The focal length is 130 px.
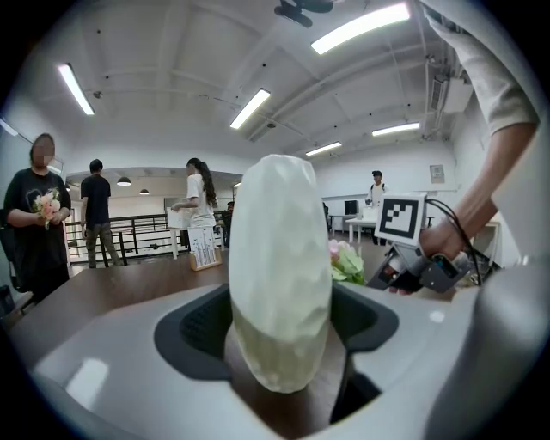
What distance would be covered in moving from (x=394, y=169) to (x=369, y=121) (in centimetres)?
172.0

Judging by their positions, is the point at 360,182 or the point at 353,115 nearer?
the point at 353,115

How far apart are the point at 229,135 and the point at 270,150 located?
5.042ft

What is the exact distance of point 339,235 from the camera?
4.314 meters

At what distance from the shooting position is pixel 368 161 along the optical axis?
3698mm

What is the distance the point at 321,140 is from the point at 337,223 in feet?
10.039

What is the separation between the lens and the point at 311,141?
3693 millimetres

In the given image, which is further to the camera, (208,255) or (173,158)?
(173,158)

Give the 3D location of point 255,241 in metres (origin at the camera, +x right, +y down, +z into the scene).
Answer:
(-0.013, 0.013, 0.076)

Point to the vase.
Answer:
[278,275]

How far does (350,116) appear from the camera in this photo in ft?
8.486

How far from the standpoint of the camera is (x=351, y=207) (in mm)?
3996

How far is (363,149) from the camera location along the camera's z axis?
12.301ft

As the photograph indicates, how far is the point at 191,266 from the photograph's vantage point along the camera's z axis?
0.393 m

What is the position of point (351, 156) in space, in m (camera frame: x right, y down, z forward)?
(2.663, -2.276, 4.052)

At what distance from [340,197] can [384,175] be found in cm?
169.9

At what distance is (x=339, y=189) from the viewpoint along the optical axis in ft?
14.831

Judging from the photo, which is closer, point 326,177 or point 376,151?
point 376,151
